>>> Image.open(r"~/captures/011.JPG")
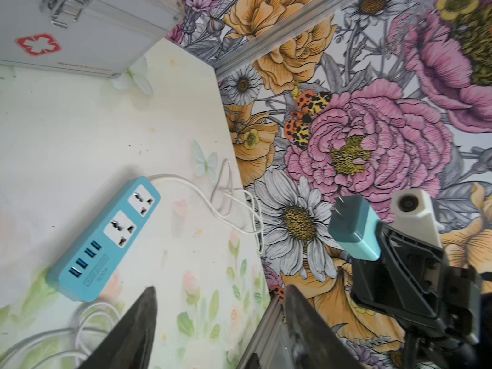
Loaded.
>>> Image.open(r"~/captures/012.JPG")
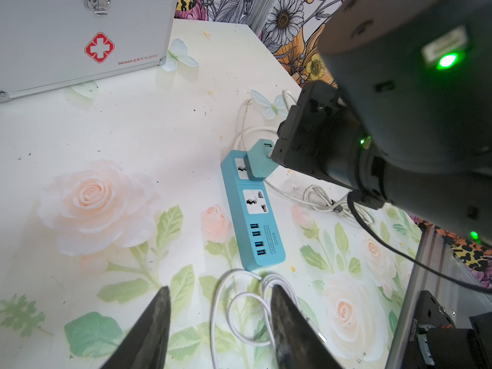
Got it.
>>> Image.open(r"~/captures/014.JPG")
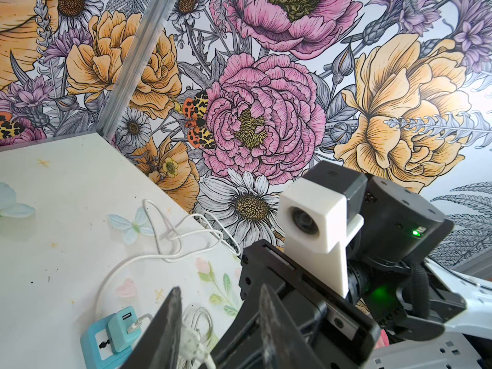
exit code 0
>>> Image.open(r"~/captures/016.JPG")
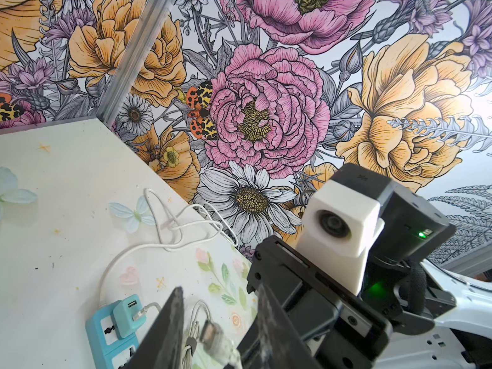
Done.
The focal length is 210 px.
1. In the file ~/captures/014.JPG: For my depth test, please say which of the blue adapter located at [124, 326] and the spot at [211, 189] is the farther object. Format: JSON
{"answer": "spot at [211, 189]"}
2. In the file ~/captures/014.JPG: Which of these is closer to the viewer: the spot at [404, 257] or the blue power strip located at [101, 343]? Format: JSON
{"answer": "spot at [404, 257]"}
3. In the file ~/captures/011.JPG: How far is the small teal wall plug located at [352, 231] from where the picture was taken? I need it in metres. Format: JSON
{"answer_m": 0.19}
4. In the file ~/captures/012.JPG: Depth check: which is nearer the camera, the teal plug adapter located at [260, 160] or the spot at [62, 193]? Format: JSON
{"answer": "spot at [62, 193]"}
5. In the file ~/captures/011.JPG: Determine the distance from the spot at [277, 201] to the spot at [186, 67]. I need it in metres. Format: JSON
{"answer_m": 0.45}
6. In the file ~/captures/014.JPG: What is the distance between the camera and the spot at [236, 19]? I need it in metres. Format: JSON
{"answer_m": 0.52}
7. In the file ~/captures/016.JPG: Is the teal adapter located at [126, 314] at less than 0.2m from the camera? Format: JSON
{"answer": false}
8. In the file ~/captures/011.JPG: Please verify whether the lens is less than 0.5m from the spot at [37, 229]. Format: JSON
{"answer": true}
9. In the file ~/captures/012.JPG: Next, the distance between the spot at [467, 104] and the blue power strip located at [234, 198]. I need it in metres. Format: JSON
{"answer_m": 0.25}
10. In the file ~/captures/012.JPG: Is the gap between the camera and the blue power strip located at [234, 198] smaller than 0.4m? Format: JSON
{"answer": true}
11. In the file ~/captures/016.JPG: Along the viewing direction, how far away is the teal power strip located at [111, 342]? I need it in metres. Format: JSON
{"answer_m": 0.29}
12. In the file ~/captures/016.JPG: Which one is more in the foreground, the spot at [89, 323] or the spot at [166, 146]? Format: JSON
{"answer": "spot at [89, 323]"}
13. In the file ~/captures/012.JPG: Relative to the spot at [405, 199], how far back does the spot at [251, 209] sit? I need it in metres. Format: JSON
{"answer_m": 0.16}
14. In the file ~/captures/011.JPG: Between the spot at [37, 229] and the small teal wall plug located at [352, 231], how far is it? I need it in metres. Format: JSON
{"answer_m": 0.32}
